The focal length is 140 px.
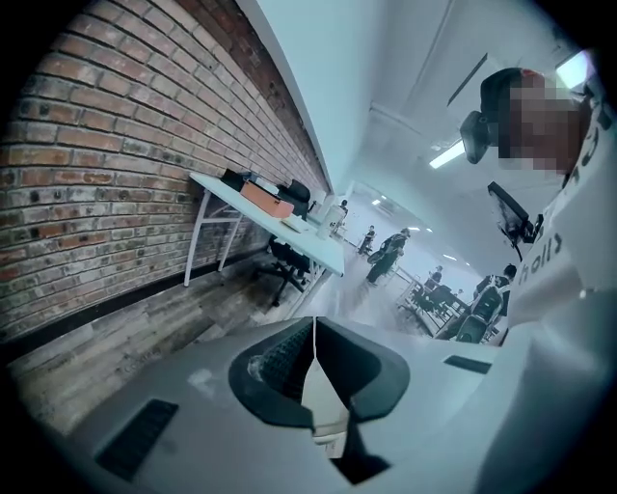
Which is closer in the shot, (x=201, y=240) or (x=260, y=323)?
(x=201, y=240)

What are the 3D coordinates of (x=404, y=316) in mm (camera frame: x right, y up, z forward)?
(2059, -1555, 2748)

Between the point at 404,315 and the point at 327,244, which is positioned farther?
the point at 404,315

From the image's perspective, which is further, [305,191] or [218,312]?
[305,191]

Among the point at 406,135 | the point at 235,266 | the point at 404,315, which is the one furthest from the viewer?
the point at 404,315

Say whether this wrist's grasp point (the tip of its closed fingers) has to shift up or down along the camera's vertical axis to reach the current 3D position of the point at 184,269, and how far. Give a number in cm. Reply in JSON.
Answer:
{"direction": "down", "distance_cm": 10.2}

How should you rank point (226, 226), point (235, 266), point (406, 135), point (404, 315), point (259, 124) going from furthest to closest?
point (404, 315), point (406, 135), point (235, 266), point (226, 226), point (259, 124)

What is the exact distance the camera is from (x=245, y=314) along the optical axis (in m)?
0.96

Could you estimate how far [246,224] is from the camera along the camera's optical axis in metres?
1.25

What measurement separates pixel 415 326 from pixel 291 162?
3.71 m

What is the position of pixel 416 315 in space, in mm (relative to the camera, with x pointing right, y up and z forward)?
(2507, -1622, 2856)

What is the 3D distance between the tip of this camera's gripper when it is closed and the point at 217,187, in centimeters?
69.8

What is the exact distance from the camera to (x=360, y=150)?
311.7 centimetres

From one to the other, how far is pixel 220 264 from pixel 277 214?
0.87 metres

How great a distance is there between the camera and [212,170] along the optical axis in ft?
2.11

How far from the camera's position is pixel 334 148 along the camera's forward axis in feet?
5.33

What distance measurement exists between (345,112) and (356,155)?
2.11 meters

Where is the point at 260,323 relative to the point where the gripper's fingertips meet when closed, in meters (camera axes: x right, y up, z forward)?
(-0.377, -0.505, 0.851)

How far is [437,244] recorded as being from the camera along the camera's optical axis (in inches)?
128.73

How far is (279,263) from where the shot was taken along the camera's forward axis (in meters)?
1.70

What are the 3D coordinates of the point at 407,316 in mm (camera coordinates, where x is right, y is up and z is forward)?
(2193, -1606, 2816)

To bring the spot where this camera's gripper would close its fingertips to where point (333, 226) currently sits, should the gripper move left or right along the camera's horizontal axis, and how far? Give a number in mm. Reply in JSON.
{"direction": "right", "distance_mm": 108}

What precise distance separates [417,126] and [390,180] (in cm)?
167.8

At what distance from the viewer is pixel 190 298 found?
0.78m

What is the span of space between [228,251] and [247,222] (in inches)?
12.38

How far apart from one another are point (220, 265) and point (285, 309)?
0.69 meters

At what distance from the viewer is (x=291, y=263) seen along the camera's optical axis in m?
1.32
